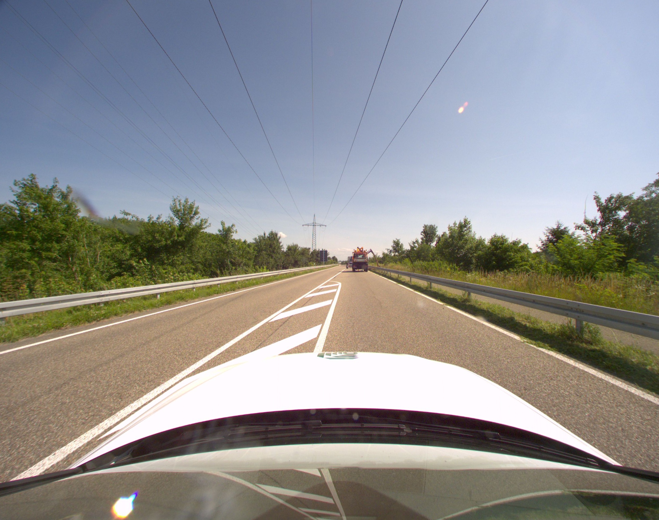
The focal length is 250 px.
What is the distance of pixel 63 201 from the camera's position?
41.4 ft

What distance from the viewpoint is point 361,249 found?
38814 millimetres

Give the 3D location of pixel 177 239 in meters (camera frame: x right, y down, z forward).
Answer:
(-10.59, -1.29, 16.65)

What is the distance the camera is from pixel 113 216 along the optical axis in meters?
69.3

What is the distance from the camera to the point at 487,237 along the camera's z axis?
26938mm

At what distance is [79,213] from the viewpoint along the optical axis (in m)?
11.5

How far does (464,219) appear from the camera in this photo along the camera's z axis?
27156 millimetres

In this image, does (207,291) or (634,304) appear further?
(207,291)

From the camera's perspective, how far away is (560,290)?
848 centimetres

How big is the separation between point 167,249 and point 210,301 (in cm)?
1048

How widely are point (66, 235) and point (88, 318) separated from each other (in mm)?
7015

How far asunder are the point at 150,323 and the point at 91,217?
1245 centimetres

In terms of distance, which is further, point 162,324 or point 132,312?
point 132,312

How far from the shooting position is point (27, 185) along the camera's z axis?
10108mm

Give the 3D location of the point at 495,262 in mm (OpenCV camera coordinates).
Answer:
(15761, 342, 24071)

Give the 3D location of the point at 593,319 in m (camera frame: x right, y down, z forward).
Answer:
(4.28, 0.99, 4.07)

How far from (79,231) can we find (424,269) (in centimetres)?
2665

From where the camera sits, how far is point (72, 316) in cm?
624

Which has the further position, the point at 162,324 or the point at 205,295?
the point at 205,295

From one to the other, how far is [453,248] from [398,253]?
28.2m

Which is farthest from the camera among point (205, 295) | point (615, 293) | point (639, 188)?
point (639, 188)

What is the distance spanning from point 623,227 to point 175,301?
24.1m

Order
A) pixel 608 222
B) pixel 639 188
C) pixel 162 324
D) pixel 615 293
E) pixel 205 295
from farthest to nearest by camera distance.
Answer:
pixel 608 222, pixel 639 188, pixel 205 295, pixel 615 293, pixel 162 324
